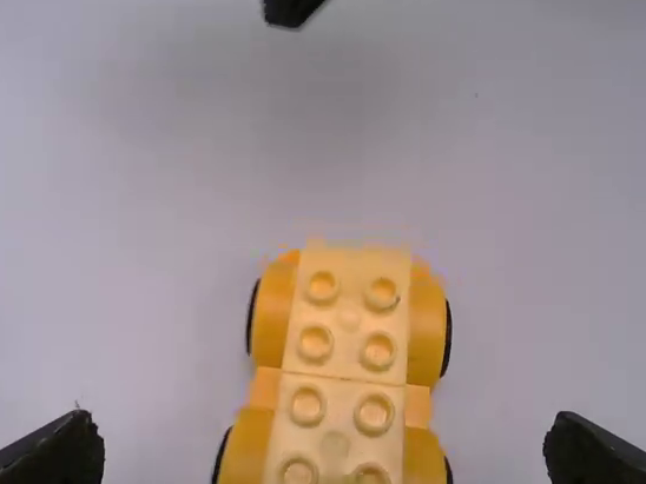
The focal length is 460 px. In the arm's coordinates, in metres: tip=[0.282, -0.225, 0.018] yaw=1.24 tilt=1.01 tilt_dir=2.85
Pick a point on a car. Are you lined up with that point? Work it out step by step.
Car: pixel (348, 398)
Spot straight below the gripper: (323, 454)
Gap right in the picture ≈ 0.007 m
Gap up in the picture ≈ 0.014 m
Picture right, in the arm's axes = (cos(yaw), sin(yaw)) = (cos(1.24), sin(1.24)) = (0.325, 0.946)
Picture up, in the arm's axes = (-sin(yaw), cos(yaw)) = (-0.946, 0.325)
Move = gap right * picture right + gap up * picture up = 0.007 * (0.325, 0.946) + 0.014 * (-0.946, 0.325) = (-0.011, 0.011) m
Goal = tip + move = (0.282, -0.225) + (-0.011, 0.011) = (0.271, -0.214) m
Length of the move = sqrt((-0.011)^2 + 0.011^2) = 0.016 m
Lined up (within 0.02 m)? 0.016 < 0.02, so yes
